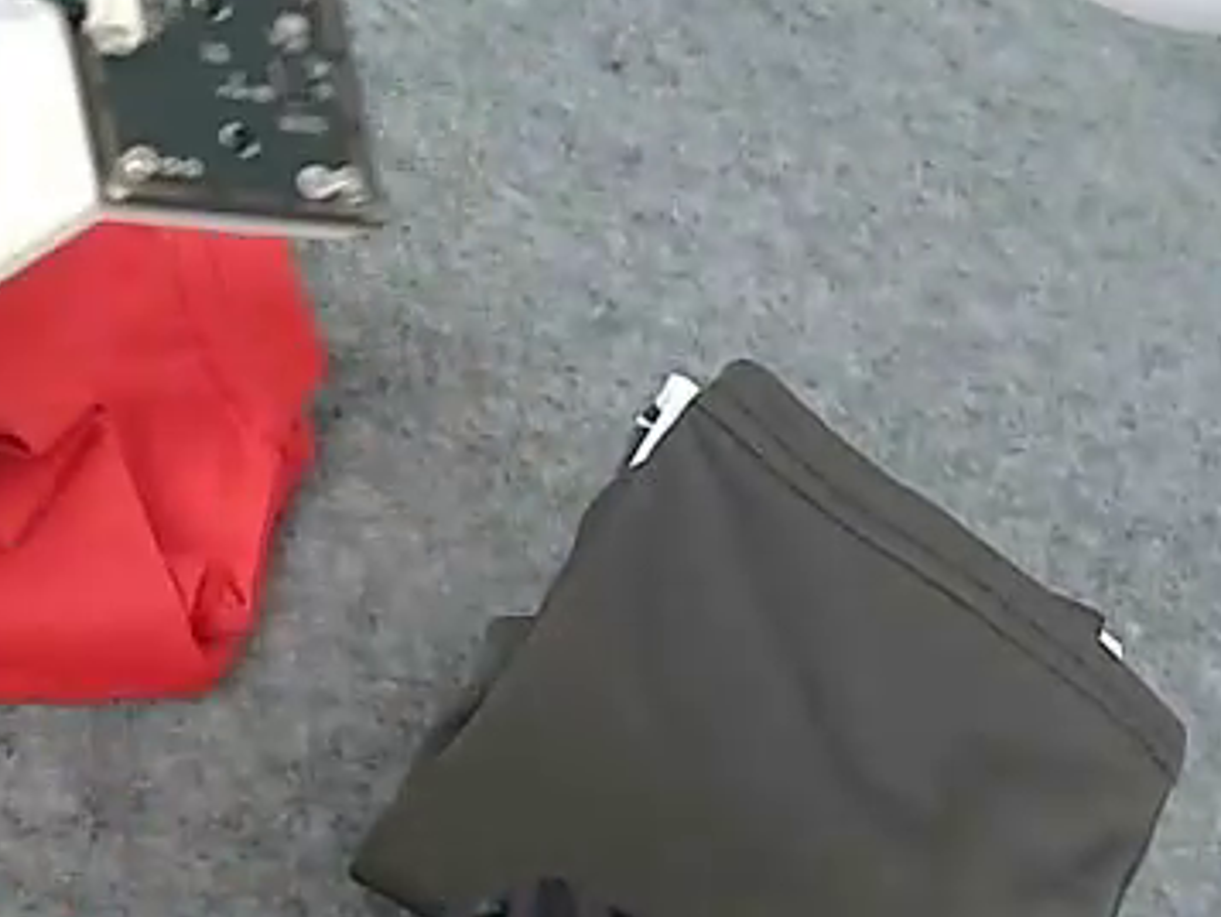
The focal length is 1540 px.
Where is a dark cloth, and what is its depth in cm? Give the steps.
Position in the image: (788, 720)
Opposite edges: (537, 616), (1124, 886)
Size in the image = sqrt((1124 - 537)^2 + (886 - 616)^2) = 646 px
Actual size ≈ 15.4 cm
Distance = focal length * actual size / size in the image = 1540 * 15.4 / 646 = 36.7 cm
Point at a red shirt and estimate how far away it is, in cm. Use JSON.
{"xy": [104, 439], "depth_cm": 30.3}
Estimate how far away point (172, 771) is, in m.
0.33
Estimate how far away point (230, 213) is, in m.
0.19
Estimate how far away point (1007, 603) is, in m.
0.38
